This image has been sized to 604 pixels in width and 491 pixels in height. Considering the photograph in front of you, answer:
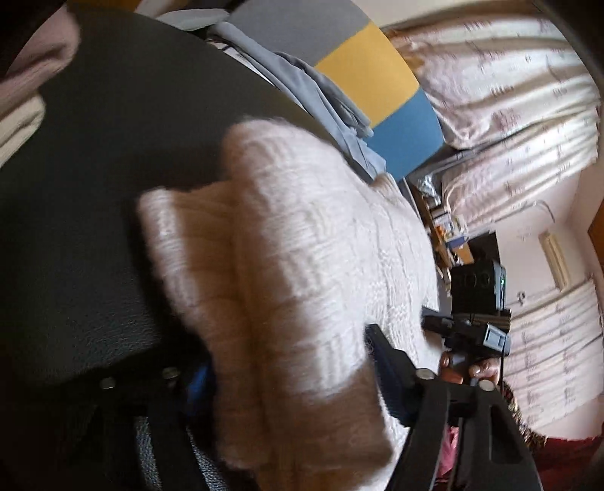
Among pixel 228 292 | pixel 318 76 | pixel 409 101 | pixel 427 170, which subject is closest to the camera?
pixel 228 292

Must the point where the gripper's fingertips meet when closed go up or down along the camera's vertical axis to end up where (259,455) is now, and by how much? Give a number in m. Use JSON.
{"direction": "down", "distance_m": 0.047}

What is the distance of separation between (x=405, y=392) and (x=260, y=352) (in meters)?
0.06

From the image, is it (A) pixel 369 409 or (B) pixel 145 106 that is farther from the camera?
(B) pixel 145 106

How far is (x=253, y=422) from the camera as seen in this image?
0.08 m

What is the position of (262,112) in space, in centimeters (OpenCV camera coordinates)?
(-3.8, -16.6, 21.5)

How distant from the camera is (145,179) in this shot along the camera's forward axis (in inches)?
4.07

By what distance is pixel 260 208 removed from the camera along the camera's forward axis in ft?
0.27

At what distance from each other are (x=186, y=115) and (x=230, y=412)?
191mm

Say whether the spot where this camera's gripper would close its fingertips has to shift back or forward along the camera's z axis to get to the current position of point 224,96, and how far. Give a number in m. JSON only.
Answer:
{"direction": "forward", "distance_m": 0.044}

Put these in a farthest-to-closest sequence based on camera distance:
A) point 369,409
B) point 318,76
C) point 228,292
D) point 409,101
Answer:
1. point 409,101
2. point 318,76
3. point 228,292
4. point 369,409

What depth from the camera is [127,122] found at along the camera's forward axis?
9.7 cm

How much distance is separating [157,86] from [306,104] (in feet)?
1.91

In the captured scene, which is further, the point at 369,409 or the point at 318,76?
the point at 318,76

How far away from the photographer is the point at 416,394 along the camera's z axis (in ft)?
0.21

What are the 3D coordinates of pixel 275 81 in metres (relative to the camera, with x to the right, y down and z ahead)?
(-0.062, -0.508, 0.504)

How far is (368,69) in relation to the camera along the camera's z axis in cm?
65.4

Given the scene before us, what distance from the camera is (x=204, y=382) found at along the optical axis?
73 millimetres

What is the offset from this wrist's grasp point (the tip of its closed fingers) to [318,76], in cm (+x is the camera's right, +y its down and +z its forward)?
(7.7, -68.9, 48.6)

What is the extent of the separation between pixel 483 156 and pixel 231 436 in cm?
175.4

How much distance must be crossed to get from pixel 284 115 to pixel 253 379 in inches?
11.32

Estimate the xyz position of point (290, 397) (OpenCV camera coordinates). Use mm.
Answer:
(-2, 50, 75)

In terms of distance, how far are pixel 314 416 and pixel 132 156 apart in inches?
6.20

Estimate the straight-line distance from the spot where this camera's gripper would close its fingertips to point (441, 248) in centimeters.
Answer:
163.1

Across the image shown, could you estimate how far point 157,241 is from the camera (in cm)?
8.9

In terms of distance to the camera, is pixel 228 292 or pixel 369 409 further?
pixel 228 292

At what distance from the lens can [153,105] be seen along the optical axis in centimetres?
11.3
